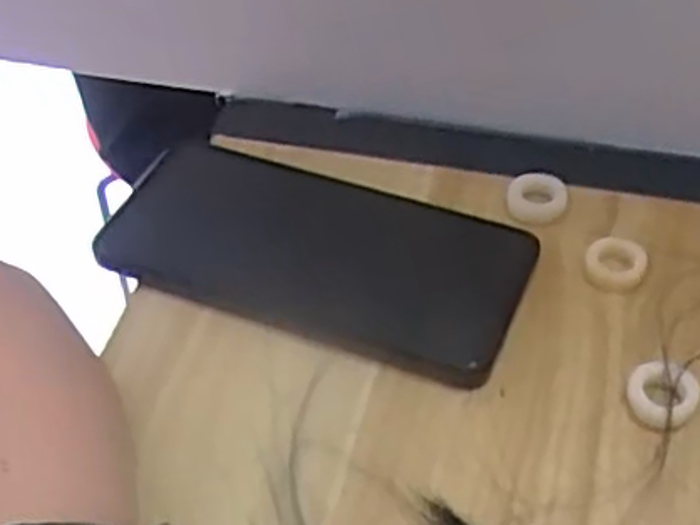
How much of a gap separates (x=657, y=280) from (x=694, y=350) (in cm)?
3.8

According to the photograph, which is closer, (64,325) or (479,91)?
(64,325)

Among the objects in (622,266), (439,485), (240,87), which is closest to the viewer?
(439,485)

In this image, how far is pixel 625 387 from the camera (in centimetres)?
34.6

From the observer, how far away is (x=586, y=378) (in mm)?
352

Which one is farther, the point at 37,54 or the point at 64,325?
the point at 37,54

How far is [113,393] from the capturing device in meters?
0.35

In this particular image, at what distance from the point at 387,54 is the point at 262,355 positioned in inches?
5.00

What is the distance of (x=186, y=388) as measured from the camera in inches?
14.17

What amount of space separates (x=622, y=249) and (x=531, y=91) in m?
0.07

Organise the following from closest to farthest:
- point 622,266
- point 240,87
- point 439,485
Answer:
point 439,485 < point 622,266 < point 240,87

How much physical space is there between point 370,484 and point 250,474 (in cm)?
3.9

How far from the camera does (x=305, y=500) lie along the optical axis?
1.084 feet

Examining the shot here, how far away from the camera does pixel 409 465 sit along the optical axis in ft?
1.11

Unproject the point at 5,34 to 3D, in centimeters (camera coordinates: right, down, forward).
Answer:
(-16.2, -10.8, 48.1)

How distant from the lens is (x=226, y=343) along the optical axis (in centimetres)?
37.5

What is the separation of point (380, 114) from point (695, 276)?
5.94 inches

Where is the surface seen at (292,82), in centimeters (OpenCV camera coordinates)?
(-2.5, -7.9, 44.9)

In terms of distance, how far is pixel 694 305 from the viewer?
14.71 inches

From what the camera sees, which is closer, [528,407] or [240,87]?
[528,407]

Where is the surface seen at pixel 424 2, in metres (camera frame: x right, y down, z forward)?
(0.025, -0.089, 0.353)

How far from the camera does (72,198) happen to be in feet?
3.14

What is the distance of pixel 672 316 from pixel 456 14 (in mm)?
131
